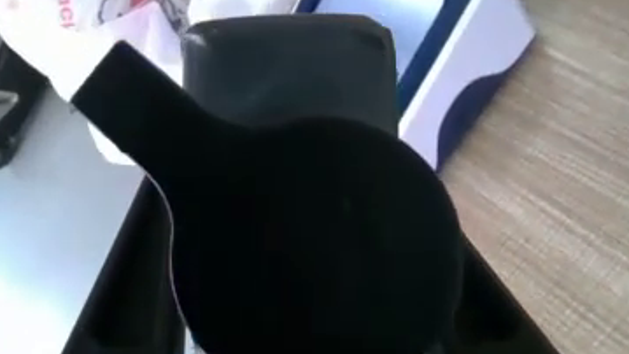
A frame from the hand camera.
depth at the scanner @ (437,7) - 26cm
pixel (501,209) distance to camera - 28cm
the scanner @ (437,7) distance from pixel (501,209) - 10cm
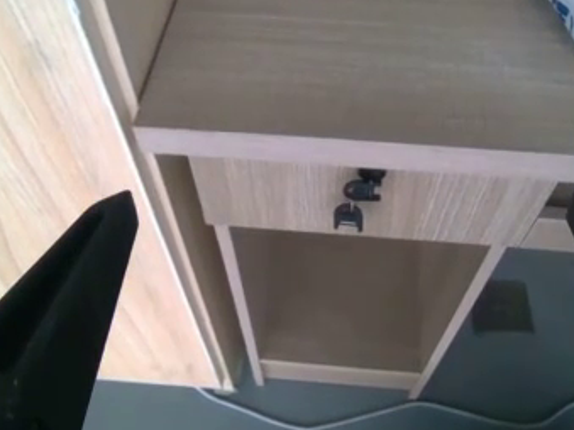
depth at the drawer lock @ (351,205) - 45cm
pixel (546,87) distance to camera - 43cm
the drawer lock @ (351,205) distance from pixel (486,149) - 11cm
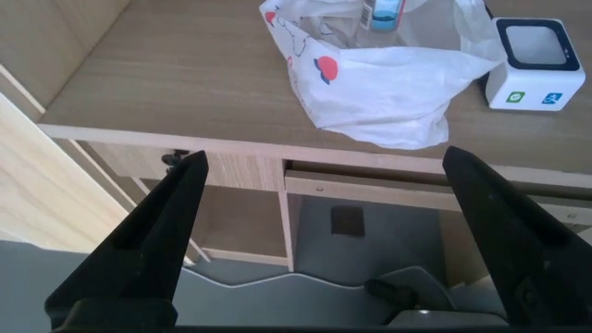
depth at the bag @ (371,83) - 31cm
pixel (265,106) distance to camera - 41cm
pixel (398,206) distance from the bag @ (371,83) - 88cm
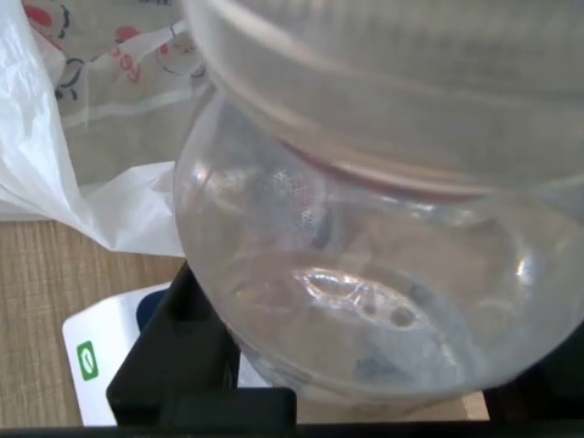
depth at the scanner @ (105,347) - 19cm
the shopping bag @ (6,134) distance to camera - 16cm
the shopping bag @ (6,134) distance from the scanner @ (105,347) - 10cm
